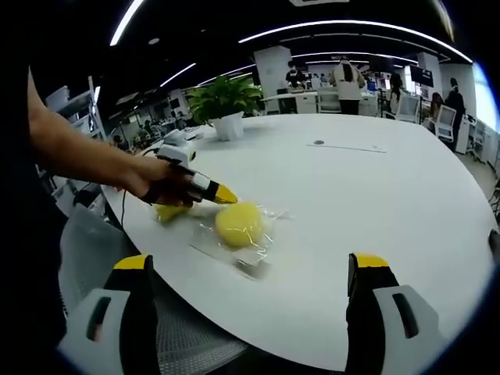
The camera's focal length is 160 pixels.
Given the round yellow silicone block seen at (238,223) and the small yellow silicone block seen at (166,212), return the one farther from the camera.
the small yellow silicone block
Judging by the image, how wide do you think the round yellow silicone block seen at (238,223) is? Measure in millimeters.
75 mm
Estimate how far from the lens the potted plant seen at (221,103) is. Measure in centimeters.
68.7 cm
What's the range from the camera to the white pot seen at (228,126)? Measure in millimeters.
764 mm
